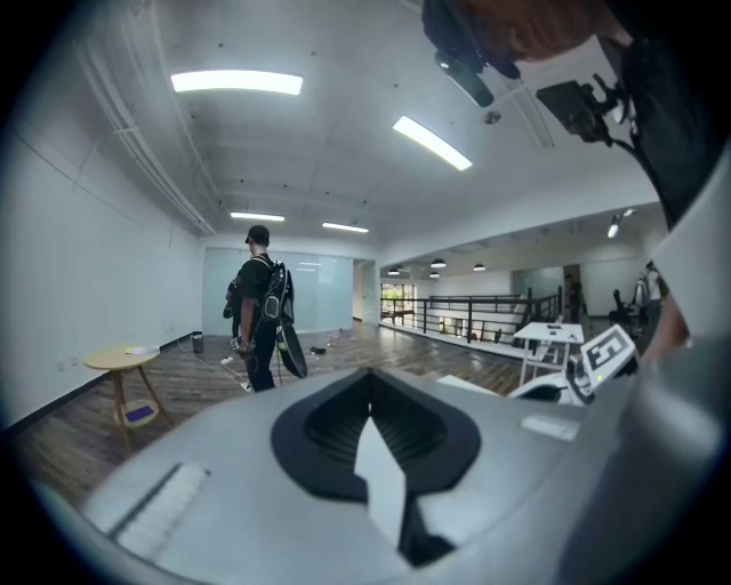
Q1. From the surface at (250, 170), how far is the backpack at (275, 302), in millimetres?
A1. 3176mm

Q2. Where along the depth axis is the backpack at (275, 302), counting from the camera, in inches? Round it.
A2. 43in

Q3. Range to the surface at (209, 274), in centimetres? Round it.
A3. 329cm

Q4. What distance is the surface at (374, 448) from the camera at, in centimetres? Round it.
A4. 30cm

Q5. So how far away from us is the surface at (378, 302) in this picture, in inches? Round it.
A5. 208in

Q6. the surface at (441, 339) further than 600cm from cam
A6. no

